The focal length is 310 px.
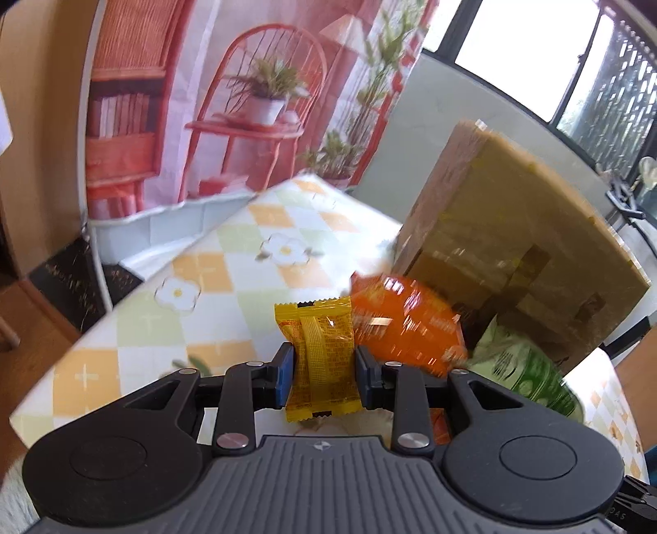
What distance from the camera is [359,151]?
131.4 centimetres

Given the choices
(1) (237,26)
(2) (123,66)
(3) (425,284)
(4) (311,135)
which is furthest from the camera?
(4) (311,135)

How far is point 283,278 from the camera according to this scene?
0.32 metres

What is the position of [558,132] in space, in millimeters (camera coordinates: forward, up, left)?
(1248, 849, -1383)

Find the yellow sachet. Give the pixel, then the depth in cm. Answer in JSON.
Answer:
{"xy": [320, 357], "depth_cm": 13.5}

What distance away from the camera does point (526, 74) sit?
3.871 ft

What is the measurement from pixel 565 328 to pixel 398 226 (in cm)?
33.4

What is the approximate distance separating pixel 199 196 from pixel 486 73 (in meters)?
1.64

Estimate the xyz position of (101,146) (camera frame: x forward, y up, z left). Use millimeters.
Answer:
(546, 316, 534)

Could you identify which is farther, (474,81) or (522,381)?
(474,81)

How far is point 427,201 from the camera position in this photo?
36.1cm

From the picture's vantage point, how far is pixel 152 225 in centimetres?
85.1

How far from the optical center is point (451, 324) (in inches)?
8.80

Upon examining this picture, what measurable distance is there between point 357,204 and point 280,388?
1.565 ft

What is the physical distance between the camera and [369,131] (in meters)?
1.26

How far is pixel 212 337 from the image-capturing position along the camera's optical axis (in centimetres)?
23.2

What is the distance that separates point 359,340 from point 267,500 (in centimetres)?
17.6

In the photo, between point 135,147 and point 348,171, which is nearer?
point 135,147
